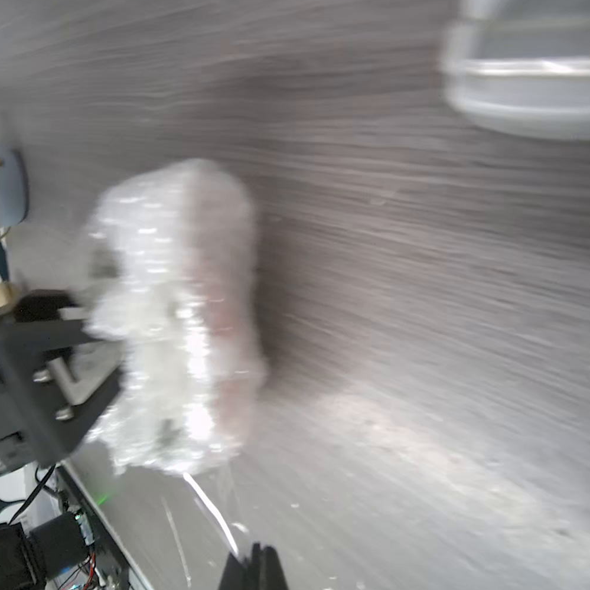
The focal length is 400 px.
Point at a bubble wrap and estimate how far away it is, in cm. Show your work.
Location: (176, 226)
Edge pixels: (162, 168), (181, 474)
Size in the image = sqrt((181 - 162)^2 + (474 - 168)^2) = 307 px
True size: about 12.8 cm
Depth = focal length * true size / size in the image = 400 * 12.8 / 307 = 16.7 cm
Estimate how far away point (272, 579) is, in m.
0.081
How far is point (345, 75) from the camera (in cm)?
16.1
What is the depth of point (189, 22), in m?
0.220
